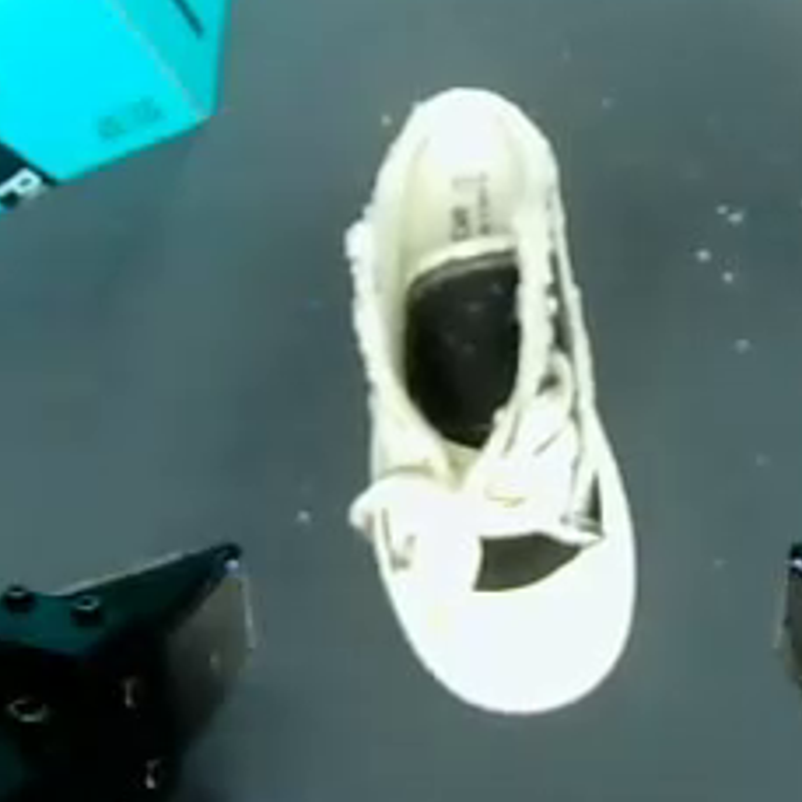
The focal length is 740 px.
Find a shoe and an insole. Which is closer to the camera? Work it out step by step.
Shoe: pixel (495, 513), depth ~ 23.0 cm
Insole: pixel (464, 327), depth ~ 26.5 cm
Depths: 23.0 < 26.5
Answer: shoe
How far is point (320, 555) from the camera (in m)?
0.311
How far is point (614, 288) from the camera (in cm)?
33.8
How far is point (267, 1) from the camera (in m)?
0.470
